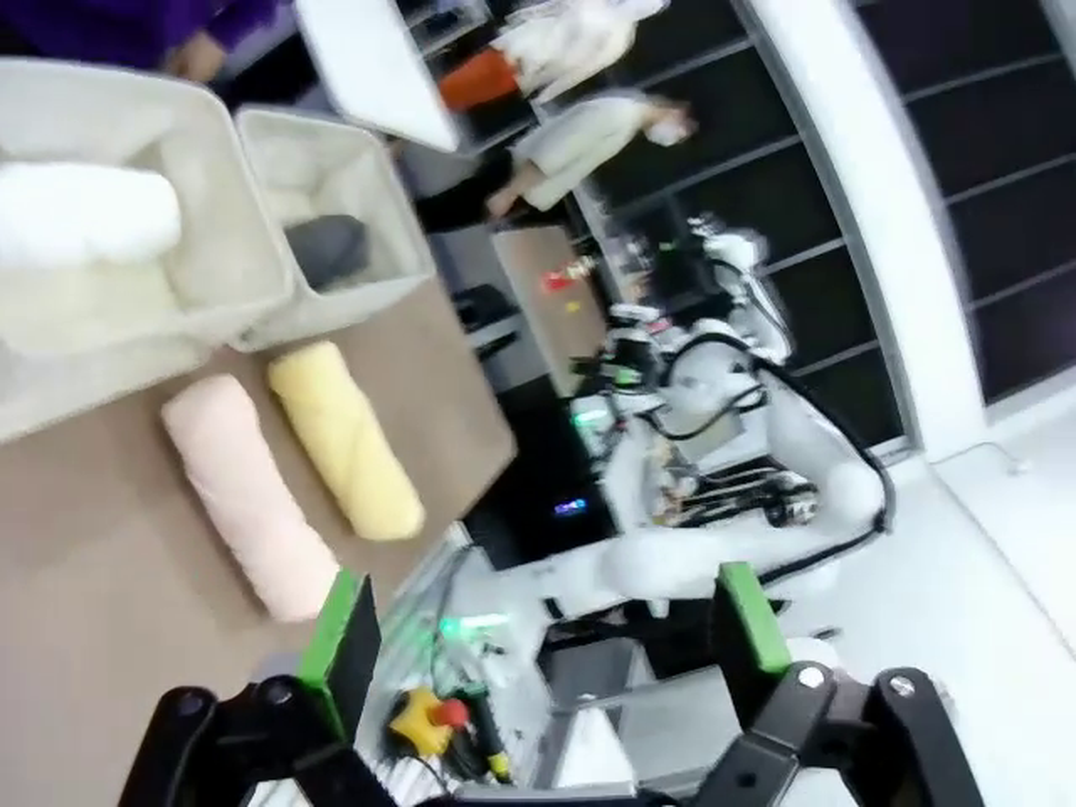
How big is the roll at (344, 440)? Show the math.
Actual size: about 21.9 cm
Edge pixels: (297, 350), (397, 539)
Apparent size = sqrt((397 - 297)^2 + (539 - 350)^2) = 214 px
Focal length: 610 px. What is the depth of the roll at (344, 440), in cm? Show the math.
Depth = focal length * actual size / apparent size = 610 * 21.9 / 214 = 62.4 cm
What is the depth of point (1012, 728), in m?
1.606
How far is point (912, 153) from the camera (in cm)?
314.3
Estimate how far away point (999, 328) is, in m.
3.250
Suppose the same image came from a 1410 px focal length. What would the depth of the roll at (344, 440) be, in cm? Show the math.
Depth = focal length * actual size / apparent size = 1410 * 21.9 / 214 = 144.3 cm
